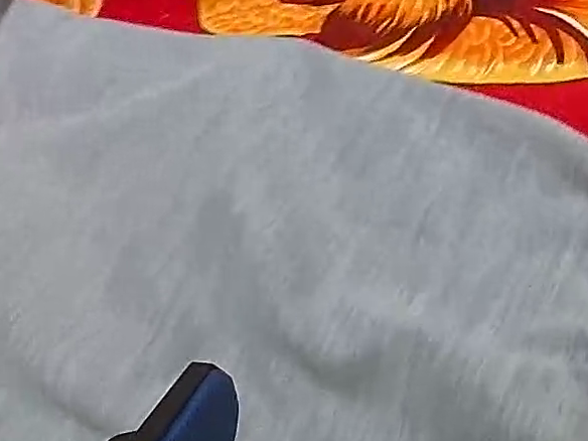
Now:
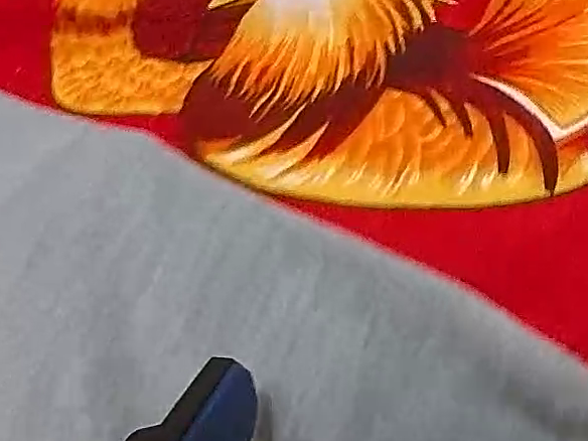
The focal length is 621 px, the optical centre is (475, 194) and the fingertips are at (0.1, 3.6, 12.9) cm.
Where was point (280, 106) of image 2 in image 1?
[397, 28]
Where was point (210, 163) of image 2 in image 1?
[351, 57]
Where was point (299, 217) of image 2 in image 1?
[424, 81]
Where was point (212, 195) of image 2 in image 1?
[358, 69]
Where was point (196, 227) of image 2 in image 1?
[349, 89]
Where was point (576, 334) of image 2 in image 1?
out of view
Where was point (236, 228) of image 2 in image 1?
[380, 87]
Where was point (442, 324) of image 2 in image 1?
[529, 137]
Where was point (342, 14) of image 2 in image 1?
out of view
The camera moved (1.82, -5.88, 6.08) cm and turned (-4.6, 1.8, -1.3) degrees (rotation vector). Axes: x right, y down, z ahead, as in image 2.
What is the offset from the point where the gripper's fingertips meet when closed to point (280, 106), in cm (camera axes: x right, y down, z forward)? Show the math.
Match in image 1: (397, 28)
Lens distortion: small
With the camera's turn undone = (397, 28) rotated by (4.6, -1.8, 1.3) degrees = (379, -30)
Disparity in y = -30 - 106 = -136 px
Pixels from centre = -30 - 194 = -224 px
Depth = (focal length * move down - pixels from centre * move ahead) / disparity = (621 * (-5.88) - (-224) * 6.08) / (-136) = (-3651.48 - (-1361.92)) / (-136) = -2289.56 / (-136) = 16.8 cm
Right of the camera: about -5.5 cm
Down from the camera: about -2.5 cm
Offset = (right, down, depth) - fingertips = (-5.5, -2.5, 16.8) - (0.1, 3.6, 12.9) = (-5.6, -6.1, 3.9) cm
Between the fingers? no
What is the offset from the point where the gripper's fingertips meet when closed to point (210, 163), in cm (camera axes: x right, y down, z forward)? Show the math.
Match in image 1: (351, 57)
Lens distortion: significant, but it mostly cancels in the depth
With the camera's turn undone = (351, 57) rotated by (4.6, -1.8, 1.3) degrees = (331, -1)
Disparity in y = -1 - 163 = -164 px
Pixels from centre = -1 - 194 = -195 px
Depth = (focal length * move down - pixels from centre * move ahead) / disparity = (621 * (-5.88) - (-195) * 6.08) / (-164) = (-3651.48 - (-1185.6)) / (-164) = -2465.88 / (-164) = 15.0 cm
Right of the camera: about -6.9 cm
Down from the camera: about -0.8 cm
Offset = (right, down, depth) - fingertips = (-6.9, -0.8, 15.0) - (0.1, 3.6, 12.9) = (-7.0, -4.4, 2.1) cm
Between the fingers? no
